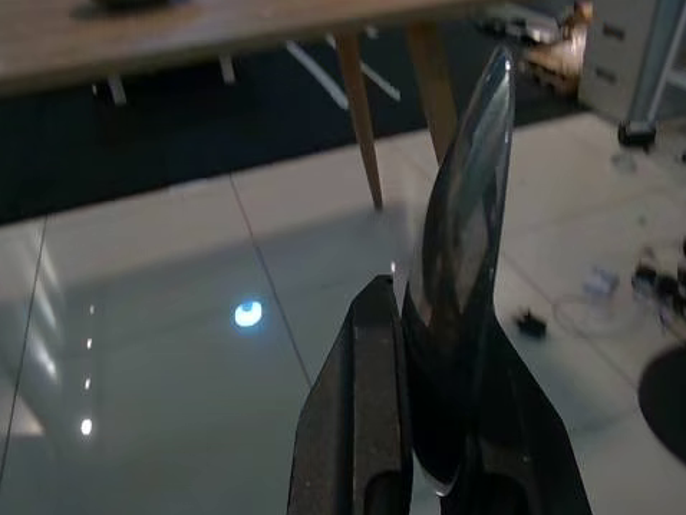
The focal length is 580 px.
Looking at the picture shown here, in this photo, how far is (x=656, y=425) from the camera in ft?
3.087

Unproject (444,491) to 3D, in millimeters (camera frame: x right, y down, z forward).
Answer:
(13, 30, 78)

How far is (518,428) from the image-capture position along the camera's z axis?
2.68 inches

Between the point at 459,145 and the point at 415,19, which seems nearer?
the point at 459,145

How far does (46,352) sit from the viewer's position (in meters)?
1.178

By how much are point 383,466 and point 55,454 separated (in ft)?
3.576

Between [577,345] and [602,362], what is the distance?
54 millimetres

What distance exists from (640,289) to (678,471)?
41.7 centimetres

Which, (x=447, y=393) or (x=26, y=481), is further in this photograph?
(x=26, y=481)

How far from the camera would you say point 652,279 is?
120.5 centimetres

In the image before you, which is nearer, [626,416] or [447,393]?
[447,393]

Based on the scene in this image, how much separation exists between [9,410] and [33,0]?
2.340 ft

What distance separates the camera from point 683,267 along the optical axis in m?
1.237

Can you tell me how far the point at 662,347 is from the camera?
3.531ft

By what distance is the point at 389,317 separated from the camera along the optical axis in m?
0.082

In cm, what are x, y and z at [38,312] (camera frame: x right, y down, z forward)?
(-66.7, 11.8, 127.8)

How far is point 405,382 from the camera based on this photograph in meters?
0.074

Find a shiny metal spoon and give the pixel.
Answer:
(468, 188)
